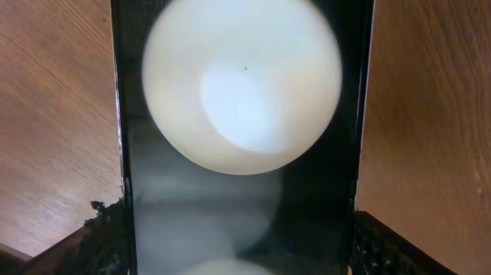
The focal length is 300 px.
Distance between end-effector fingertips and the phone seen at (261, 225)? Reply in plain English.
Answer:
The Euclidean distance from the gripper fingertips to the phone seen at (261, 225) is 0.9 centimetres.
